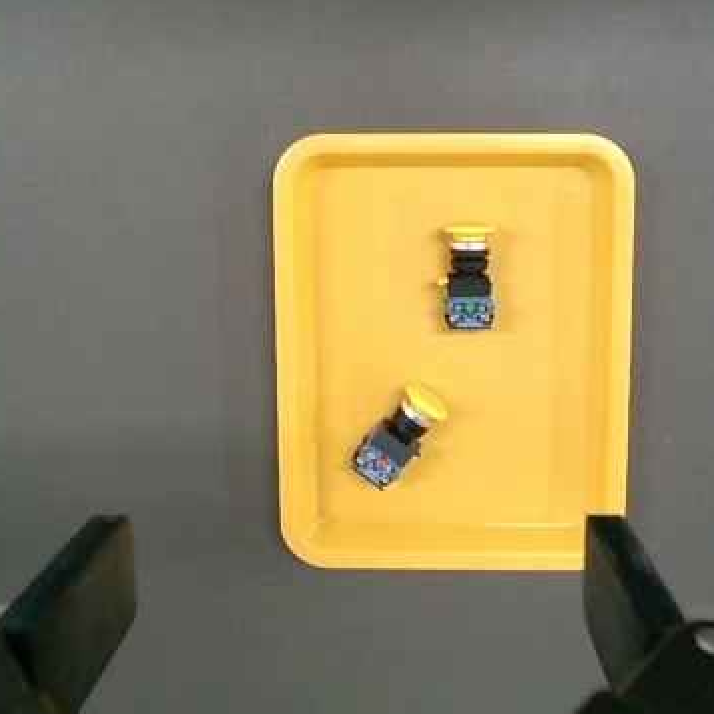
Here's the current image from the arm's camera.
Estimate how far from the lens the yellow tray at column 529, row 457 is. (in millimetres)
611 millimetres.

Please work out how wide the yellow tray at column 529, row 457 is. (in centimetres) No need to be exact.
26 centimetres.

